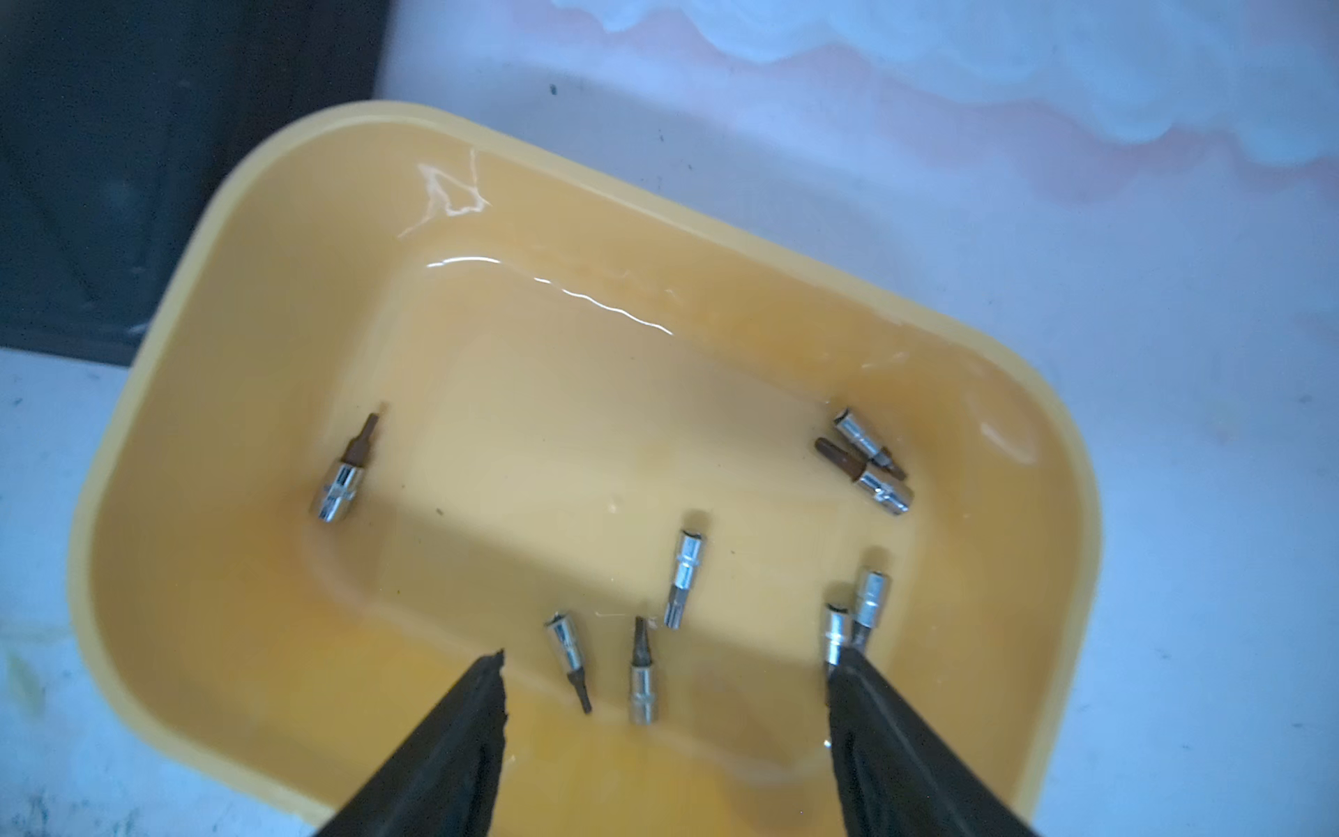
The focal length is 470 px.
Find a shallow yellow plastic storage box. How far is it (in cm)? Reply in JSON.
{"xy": [607, 364], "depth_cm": 18.0}
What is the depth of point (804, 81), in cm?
19.3
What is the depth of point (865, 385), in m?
0.164
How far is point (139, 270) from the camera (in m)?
0.122
